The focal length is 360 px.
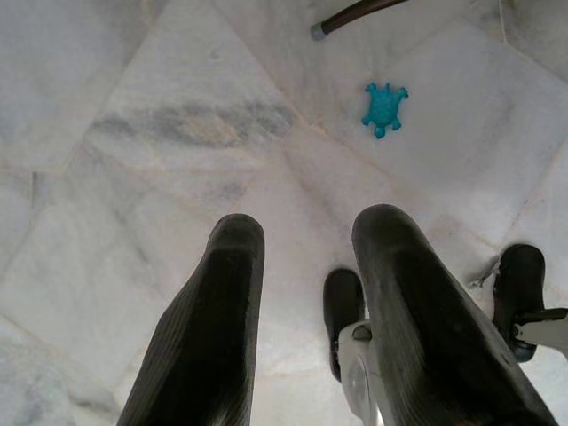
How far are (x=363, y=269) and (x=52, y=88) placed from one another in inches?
30.88

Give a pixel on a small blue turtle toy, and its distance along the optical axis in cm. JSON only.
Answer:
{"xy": [383, 106], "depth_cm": 60.7}

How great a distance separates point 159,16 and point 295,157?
0.361 m

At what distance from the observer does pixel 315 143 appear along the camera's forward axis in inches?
24.72

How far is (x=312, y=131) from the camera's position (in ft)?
2.060

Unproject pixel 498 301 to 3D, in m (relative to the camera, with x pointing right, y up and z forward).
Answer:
(0.356, -0.145, 0.605)

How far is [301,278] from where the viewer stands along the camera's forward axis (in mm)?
633

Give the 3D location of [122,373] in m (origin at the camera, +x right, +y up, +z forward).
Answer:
(-0.302, -0.292, 0.669)

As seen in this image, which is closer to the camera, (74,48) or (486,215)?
(486,215)

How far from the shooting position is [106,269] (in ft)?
2.209

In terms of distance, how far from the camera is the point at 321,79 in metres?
0.625

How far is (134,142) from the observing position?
2.175 ft

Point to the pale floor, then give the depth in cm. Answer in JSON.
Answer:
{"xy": [134, 132], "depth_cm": 66.3}

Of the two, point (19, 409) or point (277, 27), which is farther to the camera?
point (19, 409)

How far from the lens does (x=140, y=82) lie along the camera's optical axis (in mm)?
660

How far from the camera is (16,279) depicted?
0.695 m

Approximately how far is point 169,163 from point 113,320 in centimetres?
30.9

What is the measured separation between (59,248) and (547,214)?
87.0 cm

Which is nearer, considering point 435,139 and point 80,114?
point 435,139
